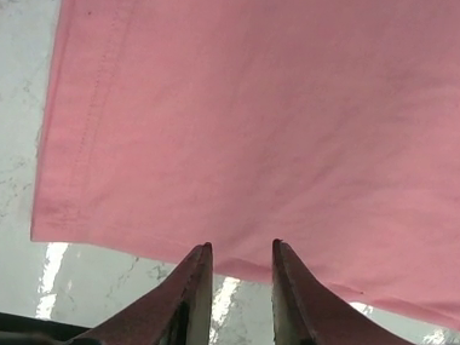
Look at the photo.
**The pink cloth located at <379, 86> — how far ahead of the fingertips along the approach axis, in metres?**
About 0.104 m, forward only.

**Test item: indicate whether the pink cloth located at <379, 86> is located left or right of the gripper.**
Right for the pink cloth located at <379, 86>.

